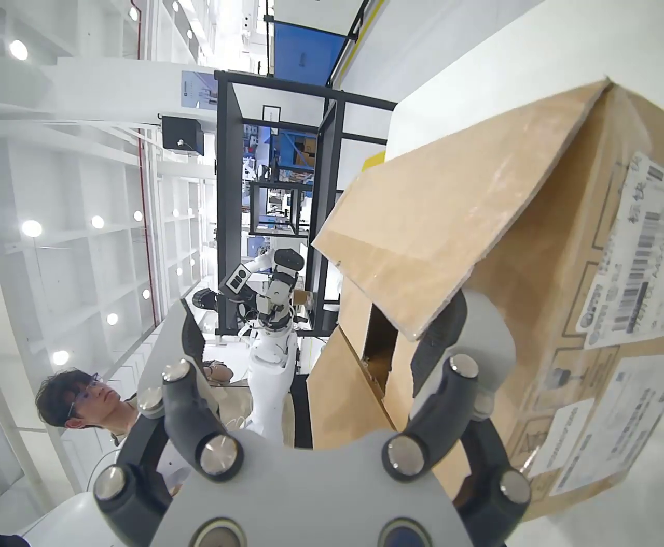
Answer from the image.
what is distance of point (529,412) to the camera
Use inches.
Around 4.7in.
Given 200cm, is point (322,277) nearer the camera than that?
Yep.
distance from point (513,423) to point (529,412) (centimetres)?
Around 1.0cm.
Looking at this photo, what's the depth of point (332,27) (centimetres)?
Around 255.5cm.
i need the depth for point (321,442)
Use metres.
Around 0.312m.
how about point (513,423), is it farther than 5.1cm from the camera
Yep.
